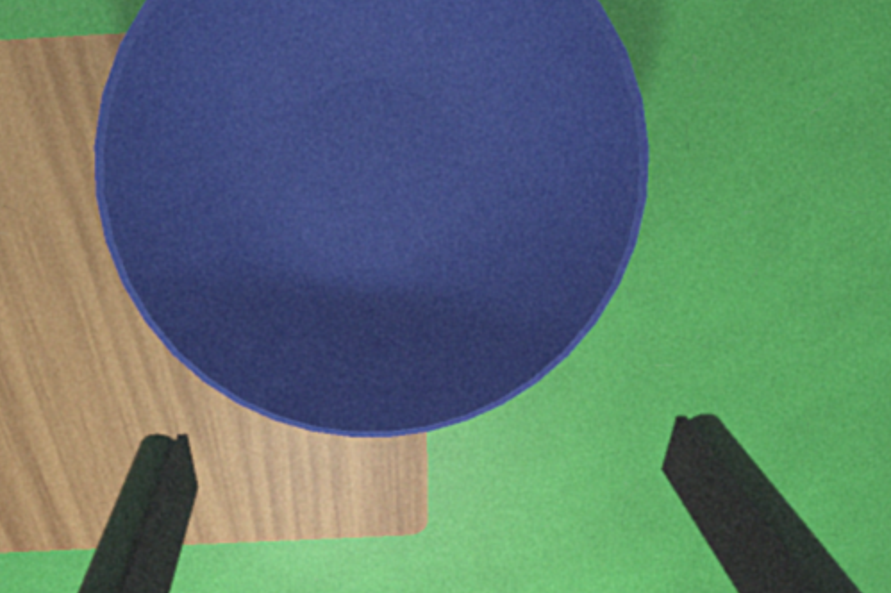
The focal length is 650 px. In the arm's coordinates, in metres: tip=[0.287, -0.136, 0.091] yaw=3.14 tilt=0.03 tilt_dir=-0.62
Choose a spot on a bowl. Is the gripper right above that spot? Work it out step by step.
Bowl: at (372, 174)
Spot straight below the gripper: (388, 145)
Offset right in the picture ≈ -0.007 m
Offset up in the picture ≈ -0.011 m
Picture right, in the arm's axes = (cos(yaw), sin(yaw)) = (cos(3.14), sin(3.14)) = (-1.000, 0.002)
Picture up, in the arm's axes = (-sin(yaw), cos(yaw)) = (-0.002, -1.000)
Move = offset right × picture right + offset up × picture up = -0.007 × (-1.000, 0.002) + (-0.011) × (-0.002, -1.000) = (0.007, 0.011) m
Goal = tip + move = (0.287, -0.136) + (0.007, 0.011) = (0.294, -0.125) m
Length of the move = √(0.007² + 0.011²) = 0.013 m
Lined up (within 0.02 m)? 0.013 < 0.02, so yes
